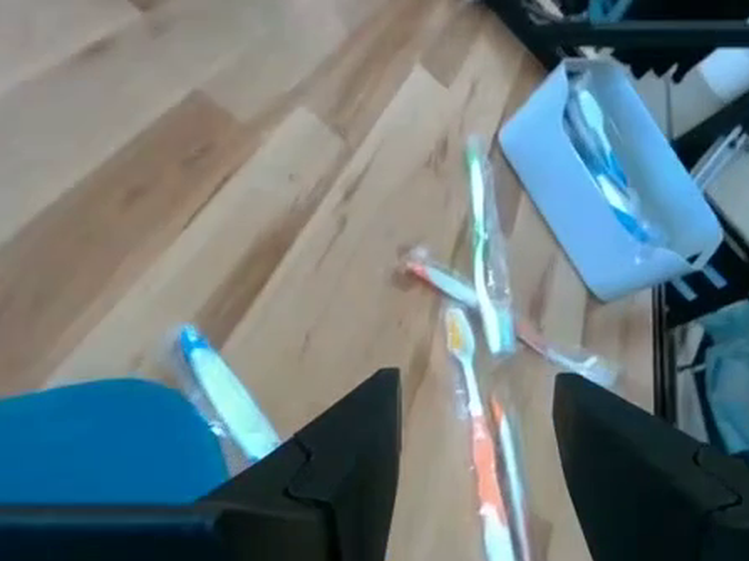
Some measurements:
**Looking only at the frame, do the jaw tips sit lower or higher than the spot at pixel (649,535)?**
higher

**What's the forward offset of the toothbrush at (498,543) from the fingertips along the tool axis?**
0.123 metres

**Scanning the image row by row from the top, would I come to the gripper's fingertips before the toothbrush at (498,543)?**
yes

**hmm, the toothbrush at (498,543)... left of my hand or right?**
right

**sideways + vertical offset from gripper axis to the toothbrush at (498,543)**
right: 0.027 metres and down: 0.154 metres

